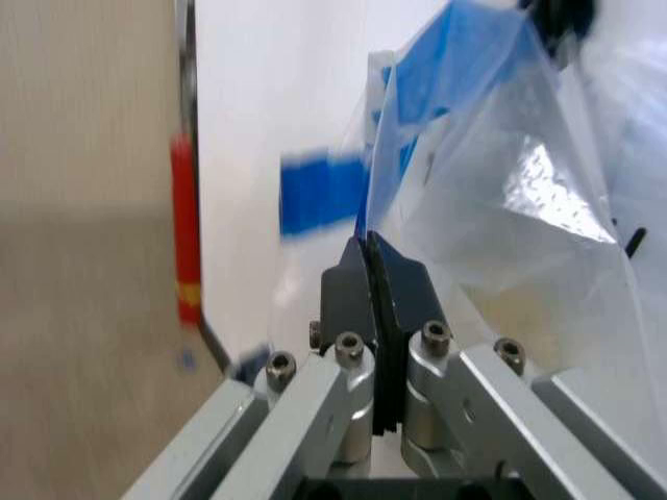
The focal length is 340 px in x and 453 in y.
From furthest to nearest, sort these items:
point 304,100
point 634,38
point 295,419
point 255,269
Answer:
point 255,269, point 304,100, point 634,38, point 295,419

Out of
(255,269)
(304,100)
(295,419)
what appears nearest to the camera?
(295,419)

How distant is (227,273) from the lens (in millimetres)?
811

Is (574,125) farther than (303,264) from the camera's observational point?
No

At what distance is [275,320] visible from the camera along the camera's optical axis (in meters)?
0.640

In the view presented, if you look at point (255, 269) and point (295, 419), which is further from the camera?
point (255, 269)

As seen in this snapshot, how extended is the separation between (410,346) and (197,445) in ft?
0.179

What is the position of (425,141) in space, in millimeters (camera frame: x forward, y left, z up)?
(305, -85, 76)

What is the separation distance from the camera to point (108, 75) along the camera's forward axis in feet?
4.579

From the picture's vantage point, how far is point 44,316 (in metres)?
1.082

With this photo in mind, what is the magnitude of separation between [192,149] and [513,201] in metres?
0.861

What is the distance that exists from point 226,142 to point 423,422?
2.349ft

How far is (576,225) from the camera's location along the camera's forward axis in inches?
8.98

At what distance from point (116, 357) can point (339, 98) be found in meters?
0.895

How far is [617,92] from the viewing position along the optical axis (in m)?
0.215

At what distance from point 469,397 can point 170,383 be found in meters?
0.971

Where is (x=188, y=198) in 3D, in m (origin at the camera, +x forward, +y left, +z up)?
(0.940, 0.400, 0.114)

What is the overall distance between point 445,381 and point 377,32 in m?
0.367

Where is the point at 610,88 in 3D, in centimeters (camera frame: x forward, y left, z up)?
(21.8, -18.2, 8.1)

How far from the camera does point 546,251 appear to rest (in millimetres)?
248

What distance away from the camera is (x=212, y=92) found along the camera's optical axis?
2.483 feet

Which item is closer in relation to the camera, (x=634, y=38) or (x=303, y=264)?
(x=634, y=38)

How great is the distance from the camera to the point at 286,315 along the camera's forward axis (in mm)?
612
